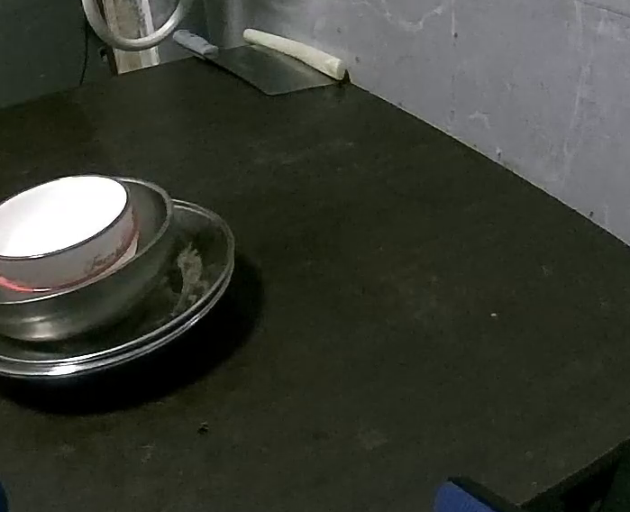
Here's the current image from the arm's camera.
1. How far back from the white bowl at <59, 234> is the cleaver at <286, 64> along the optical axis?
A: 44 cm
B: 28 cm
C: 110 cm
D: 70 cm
A
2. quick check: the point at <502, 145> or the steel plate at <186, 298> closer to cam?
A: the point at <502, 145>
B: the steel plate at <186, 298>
B
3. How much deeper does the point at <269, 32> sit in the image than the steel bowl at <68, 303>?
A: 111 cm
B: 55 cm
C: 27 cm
B
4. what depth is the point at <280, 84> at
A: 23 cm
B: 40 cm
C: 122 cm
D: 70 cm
D
